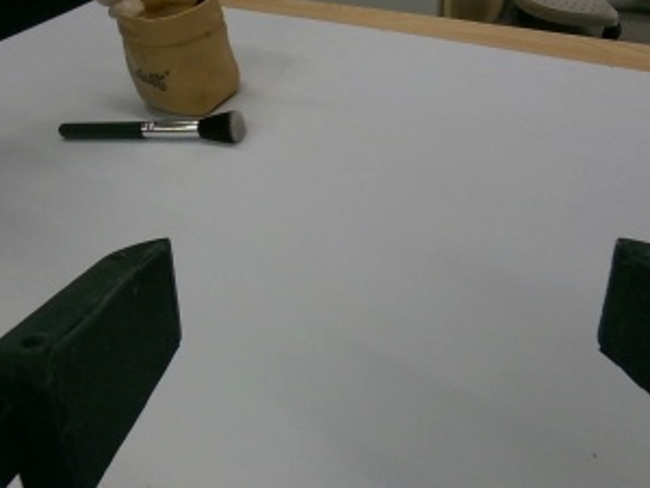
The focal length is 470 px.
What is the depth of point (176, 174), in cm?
31.4
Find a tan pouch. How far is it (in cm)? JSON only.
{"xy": [183, 63], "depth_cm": 33.4}
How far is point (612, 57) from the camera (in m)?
0.411
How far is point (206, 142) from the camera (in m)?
0.340
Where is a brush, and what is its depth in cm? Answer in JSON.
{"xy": [219, 126], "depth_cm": 32.7}
